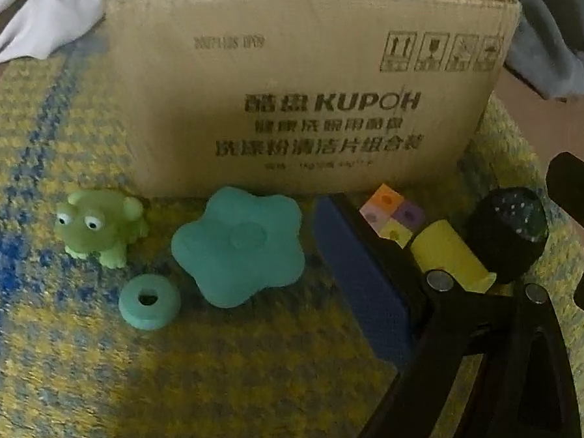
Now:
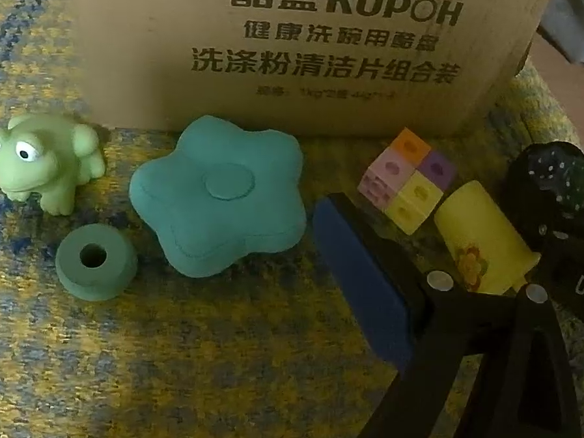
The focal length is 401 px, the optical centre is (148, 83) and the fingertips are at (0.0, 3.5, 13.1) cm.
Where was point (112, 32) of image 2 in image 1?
[156, 132]
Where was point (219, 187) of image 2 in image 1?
[239, 240]
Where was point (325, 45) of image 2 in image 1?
[315, 133]
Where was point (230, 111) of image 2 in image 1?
[244, 181]
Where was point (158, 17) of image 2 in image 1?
[191, 122]
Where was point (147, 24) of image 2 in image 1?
[183, 126]
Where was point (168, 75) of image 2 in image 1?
[197, 159]
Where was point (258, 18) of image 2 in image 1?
[264, 118]
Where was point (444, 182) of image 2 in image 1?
[415, 224]
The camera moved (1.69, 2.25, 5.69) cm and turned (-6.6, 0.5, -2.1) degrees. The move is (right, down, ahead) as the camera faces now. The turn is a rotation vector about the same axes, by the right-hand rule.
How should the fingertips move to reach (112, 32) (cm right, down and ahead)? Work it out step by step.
Match in image 1: (156, 132)
Lens distortion: small
With the camera's turn undone = (156, 132) rotated by (6.6, -0.5, 2.1) degrees = (152, 86)
Parallax in y = 86 - 32 = 54 px
Pixels from centre = 86 - 83 = 3 px
Depth = (focal length * move down - pixels from centre * move ahead) / parallax = (401 * 2.25 - 3 * 5.69) / 54 = (902.25 - 17.07) / 54 = 885.18 / 54 = 16.4 cm
Right of the camera = (x - centre x) * depth / focal length = (112 - 148) * 16.4 / 401 = -1.5 cm
Down from the camera = (y - centre y) * depth / focal length = (32 - 83) * 16.4 / 401 = -2.1 cm
From the fingertips = (right, down, depth) - fingertips = (-1.5, -2.1, 16.4) - (0.0, 3.5, 13.1) = (-1.5, -5.6, 3.3) cm
Would closing now pinch that exact spot? no
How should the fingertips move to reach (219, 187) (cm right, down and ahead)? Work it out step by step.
Match in image 1: (239, 240)
Lens distortion: too large to triangulate
Depth ~ 16.0 cm
Right of the camera ~ 2.9 cm
Down from the camera ~ 4.3 cm
From the fingertips = (right, down, depth) - fingertips = (2.9, 4.3, 16.0) - (0.0, 3.5, 13.1) = (2.9, 0.8, 2.9) cm
Would closing now pinch that exact spot? no
